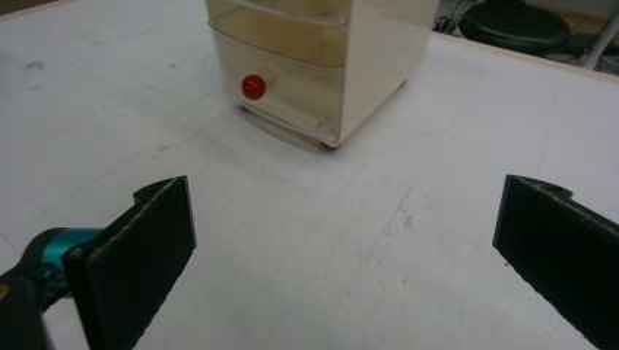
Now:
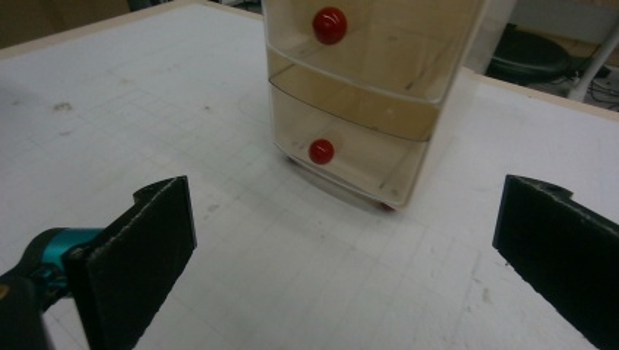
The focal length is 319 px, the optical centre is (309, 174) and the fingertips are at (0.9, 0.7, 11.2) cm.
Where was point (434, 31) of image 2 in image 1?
out of view
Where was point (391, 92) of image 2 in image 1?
[309, 18]
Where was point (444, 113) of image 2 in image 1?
[352, 36]
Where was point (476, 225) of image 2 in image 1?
[413, 163]
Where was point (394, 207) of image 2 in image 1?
[330, 144]
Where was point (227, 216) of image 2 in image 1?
[174, 155]
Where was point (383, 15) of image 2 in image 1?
out of view
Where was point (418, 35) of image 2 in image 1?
out of view
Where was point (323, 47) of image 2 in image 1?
out of view
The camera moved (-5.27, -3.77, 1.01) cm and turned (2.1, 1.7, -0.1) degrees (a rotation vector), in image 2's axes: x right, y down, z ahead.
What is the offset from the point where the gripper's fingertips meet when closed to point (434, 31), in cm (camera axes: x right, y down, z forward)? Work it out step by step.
Same point in image 1: out of view, so can't triangulate
Depth by eye ≈ 14.9 cm
Right of the camera = (x - centre x) × depth / focal length = (434 - 309) × 14.9 / 319 = 5.8 cm
Down from the camera = (y - centre y) × depth / focal length = (31 - 174) × 14.9 / 319 = -6.7 cm
Offset = (right, down, depth) - fingertips = (5.8, -6.7, 14.9) - (0.9, 0.7, 11.2) = (4.9, -7.4, 3.7) cm
If I closed now, would that point be between the fingertips? no
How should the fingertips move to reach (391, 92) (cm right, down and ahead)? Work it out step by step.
Same point in image 1: (309, 18)
Lens distortion: small
Corrected for the turn = (309, 18) rotated by (-2.1, -1.7, 0.1) degrees = (300, 32)
Parallax in x = 300 - 391 = -91 px
Pixels from centre = 300 - 309 = -9 px
Depth = (focal length × move right - pixels from centre × move ahead) / parallax = (319 × (-5.27) - (-9) × 1.01) / (-91) = (-1681.13 - (-9.09)) / (-91) = -1672.04 / (-91) = 18.4 cm
Right of the camera = (x - centre x) × depth / focal length = (391 - 309) × 18.4 / 319 = 4.7 cm
Down from the camera = (y - centre y) × depth / focal length = (92 - 174) × 18.4 / 319 = -4.7 cm
Offset = (right, down, depth) - fingertips = (4.7, -4.7, 18.4) - (0.9, 0.7, 11.2) = (3.8, -5.4, 7.2) cm
If I closed now, would that point be between the fingertips? no
